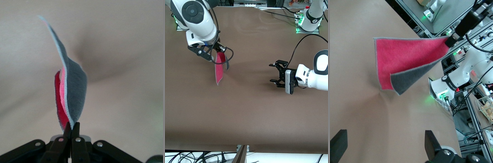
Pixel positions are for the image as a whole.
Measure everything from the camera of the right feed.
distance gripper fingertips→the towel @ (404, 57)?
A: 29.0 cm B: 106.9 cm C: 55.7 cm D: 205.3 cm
A
